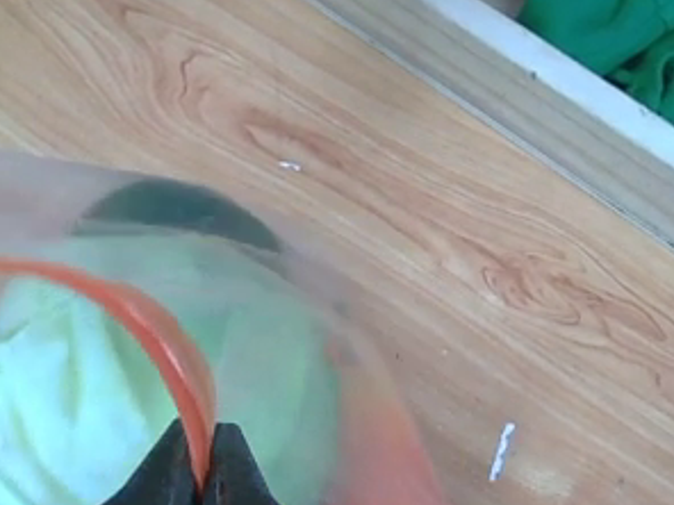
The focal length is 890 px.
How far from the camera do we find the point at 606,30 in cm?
39.1

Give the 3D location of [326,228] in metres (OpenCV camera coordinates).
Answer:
(-0.005, -0.010, 0.399)

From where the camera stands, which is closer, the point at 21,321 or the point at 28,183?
the point at 21,321

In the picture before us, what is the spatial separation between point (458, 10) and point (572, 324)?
14.2cm

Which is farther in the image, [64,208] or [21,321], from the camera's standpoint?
[64,208]

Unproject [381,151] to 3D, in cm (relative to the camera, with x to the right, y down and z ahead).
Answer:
(1.9, -4.5, 41.3)

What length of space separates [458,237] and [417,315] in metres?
0.04

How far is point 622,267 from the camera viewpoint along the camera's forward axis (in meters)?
0.41

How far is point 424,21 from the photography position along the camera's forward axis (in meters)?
0.39

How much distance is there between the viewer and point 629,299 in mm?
402

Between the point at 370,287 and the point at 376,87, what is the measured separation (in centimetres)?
9.7

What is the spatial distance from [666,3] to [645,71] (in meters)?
0.03

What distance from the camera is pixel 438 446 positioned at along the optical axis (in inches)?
14.70

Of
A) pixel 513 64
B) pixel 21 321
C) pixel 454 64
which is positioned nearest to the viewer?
pixel 21 321

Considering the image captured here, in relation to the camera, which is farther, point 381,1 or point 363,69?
point 363,69

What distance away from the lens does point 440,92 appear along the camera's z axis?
0.42 m

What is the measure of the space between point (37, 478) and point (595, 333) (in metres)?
0.29

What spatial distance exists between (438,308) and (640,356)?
8.9 cm

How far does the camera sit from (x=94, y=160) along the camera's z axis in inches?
15.73

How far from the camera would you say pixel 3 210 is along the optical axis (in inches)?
15.17

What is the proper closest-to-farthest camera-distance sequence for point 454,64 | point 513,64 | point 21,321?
1. point 21,321
2. point 513,64
3. point 454,64

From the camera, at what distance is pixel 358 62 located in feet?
1.40

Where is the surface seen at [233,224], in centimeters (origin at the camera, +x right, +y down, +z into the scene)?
(-4.6, -1.2, 39.4)
